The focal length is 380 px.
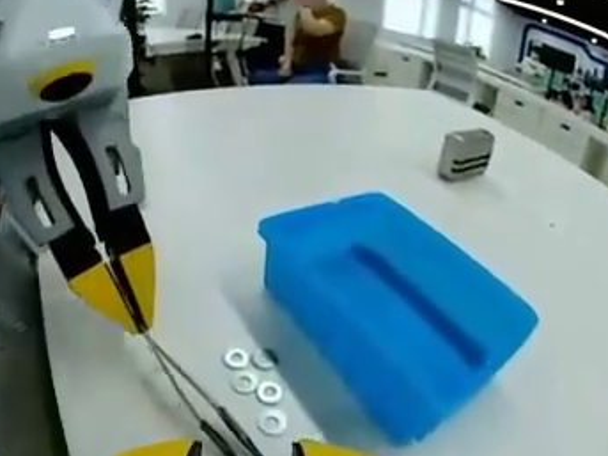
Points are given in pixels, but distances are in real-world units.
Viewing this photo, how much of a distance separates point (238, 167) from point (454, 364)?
31.9cm

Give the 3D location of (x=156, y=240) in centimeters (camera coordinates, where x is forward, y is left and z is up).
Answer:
(29.9, 12.3, -1.0)

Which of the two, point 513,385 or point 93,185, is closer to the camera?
point 93,185

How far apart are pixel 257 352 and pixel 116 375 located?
0.09 meters

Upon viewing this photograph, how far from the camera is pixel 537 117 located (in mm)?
2092

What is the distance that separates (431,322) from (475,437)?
93 mm

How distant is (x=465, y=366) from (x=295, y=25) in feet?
7.45

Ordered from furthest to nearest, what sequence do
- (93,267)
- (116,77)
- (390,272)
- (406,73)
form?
(406,73)
(390,272)
(93,267)
(116,77)

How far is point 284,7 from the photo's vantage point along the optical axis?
6.937ft

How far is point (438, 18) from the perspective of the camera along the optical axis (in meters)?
4.91

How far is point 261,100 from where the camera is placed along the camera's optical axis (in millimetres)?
721

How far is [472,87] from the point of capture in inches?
95.56

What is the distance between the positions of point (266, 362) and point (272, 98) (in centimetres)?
64.1

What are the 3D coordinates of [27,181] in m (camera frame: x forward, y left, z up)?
(0.142, 0.129, 0.025)

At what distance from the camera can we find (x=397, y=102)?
35.73 inches

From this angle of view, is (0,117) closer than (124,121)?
Yes

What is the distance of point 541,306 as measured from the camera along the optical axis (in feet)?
0.99

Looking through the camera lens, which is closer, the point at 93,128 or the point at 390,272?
the point at 93,128

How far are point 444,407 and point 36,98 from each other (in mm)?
214

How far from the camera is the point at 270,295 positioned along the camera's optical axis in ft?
0.86

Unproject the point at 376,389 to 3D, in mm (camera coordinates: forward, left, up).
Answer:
(183, -41, -83)

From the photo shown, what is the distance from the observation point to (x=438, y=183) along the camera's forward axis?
486 millimetres

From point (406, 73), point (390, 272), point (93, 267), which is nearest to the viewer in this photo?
point (93, 267)
